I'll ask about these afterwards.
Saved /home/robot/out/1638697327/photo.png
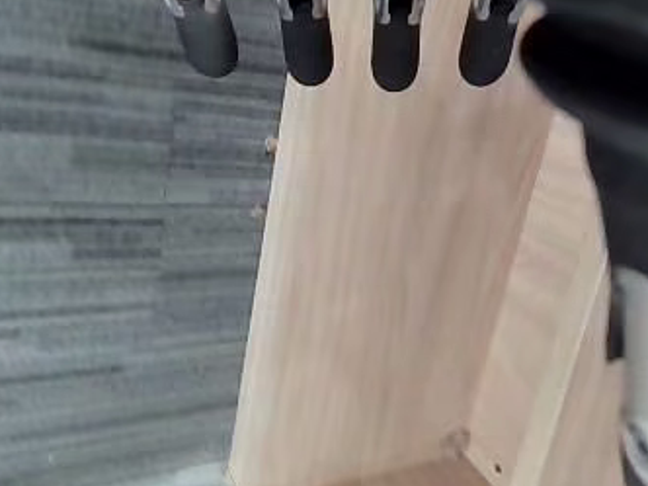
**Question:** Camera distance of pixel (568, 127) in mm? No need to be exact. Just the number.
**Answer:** 703

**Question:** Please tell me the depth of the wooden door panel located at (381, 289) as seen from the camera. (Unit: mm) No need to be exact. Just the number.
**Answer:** 734

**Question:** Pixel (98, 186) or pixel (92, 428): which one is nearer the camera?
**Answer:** pixel (98, 186)

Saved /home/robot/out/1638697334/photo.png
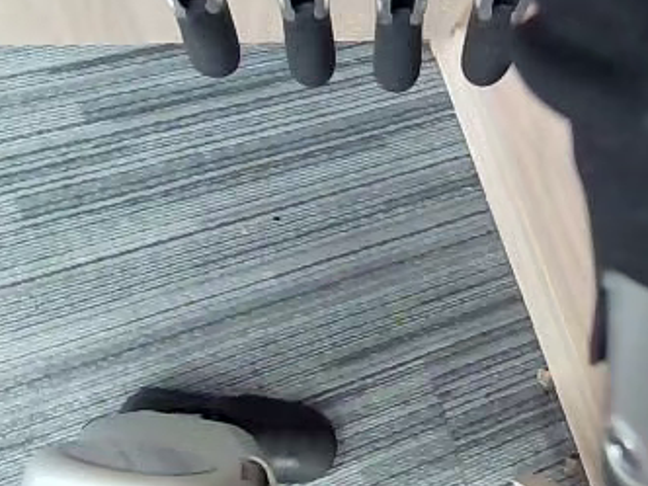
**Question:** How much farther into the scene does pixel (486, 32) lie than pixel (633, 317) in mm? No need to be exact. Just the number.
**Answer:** 79

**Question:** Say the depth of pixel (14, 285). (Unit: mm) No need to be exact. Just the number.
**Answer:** 552

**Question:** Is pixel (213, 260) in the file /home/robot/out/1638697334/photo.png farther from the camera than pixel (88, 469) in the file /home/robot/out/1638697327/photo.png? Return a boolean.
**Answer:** false

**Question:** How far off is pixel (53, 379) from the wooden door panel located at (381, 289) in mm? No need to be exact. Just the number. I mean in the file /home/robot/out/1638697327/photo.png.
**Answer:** 375

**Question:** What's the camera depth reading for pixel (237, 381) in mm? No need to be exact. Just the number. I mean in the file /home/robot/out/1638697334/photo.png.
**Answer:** 563

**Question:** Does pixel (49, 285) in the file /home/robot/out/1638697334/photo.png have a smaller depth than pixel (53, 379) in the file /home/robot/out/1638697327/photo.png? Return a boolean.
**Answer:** true

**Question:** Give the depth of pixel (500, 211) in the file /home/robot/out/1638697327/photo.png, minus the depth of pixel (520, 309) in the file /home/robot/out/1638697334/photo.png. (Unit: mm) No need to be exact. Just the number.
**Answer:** 156

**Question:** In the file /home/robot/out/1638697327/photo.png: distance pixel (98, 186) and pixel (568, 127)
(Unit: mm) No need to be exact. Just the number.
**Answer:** 546

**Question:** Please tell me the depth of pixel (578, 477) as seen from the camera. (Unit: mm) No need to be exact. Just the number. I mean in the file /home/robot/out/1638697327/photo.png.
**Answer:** 361

